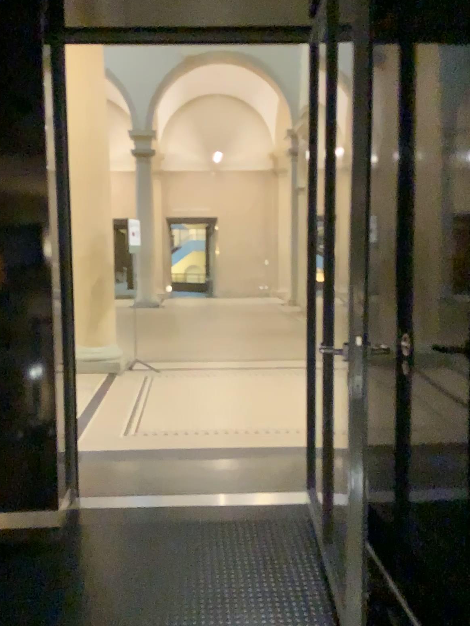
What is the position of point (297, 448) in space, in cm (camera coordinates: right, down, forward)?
(44, 96, 454)

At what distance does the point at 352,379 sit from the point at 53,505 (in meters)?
1.89

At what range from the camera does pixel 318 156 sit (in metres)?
3.08

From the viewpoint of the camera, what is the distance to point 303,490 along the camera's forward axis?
355 centimetres

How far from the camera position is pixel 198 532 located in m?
3.22

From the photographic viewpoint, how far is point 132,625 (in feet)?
8.10

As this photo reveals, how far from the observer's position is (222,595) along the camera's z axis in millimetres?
2681

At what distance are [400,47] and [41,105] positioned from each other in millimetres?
1745

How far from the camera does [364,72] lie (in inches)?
82.6

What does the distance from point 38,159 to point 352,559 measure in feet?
7.46

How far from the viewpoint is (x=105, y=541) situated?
3111 mm

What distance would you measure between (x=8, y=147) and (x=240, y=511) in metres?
2.22

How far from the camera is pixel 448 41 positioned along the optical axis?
6.55 ft

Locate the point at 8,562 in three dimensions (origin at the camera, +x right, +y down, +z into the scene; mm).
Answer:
(-1026, 1133, 2866)

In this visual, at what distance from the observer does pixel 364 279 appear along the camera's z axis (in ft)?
7.09

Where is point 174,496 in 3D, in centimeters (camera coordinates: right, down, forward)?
(-35, 105, 366)

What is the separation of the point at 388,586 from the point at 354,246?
47.6 inches
